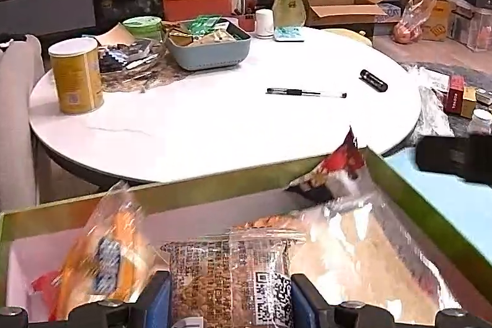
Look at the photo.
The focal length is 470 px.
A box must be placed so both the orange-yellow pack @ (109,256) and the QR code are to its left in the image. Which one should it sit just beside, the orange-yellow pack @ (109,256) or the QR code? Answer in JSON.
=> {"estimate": "the QR code"}
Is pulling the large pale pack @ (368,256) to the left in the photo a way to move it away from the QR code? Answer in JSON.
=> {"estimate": "no"}
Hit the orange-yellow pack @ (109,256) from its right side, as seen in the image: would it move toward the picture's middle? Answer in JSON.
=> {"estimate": "no"}
